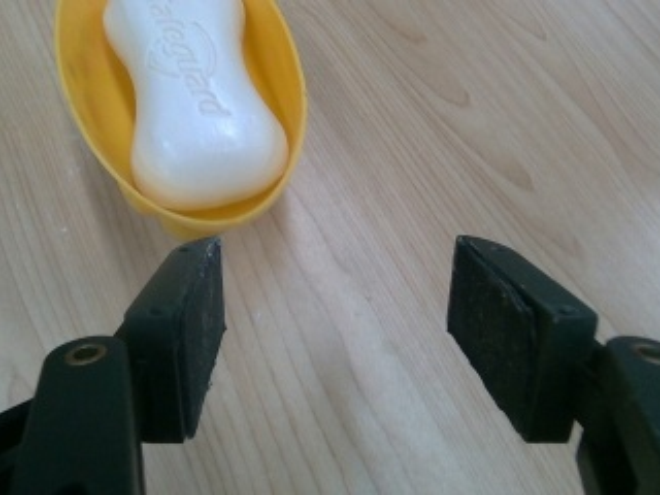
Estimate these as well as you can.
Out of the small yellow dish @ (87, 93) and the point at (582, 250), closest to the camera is the small yellow dish @ (87, 93).
